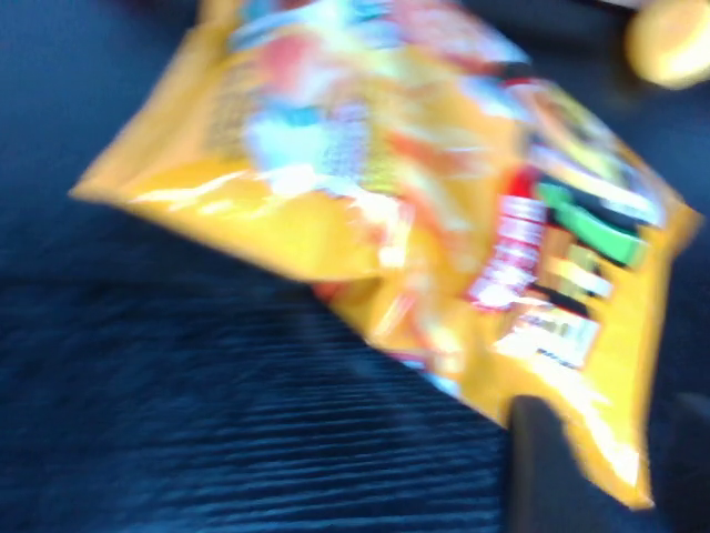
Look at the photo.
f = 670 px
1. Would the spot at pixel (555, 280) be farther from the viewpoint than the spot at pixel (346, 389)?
No.
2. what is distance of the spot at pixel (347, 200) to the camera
Around 236 millimeters.
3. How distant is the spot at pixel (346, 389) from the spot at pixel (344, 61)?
About 140 millimeters apart.
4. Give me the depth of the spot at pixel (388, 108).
Its depth is about 254 millimeters.
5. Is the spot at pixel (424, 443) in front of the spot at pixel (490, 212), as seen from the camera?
No.
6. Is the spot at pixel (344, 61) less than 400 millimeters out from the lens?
Yes.
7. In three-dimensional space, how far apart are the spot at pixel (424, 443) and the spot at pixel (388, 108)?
Roughly 152 millimeters in a straight line.
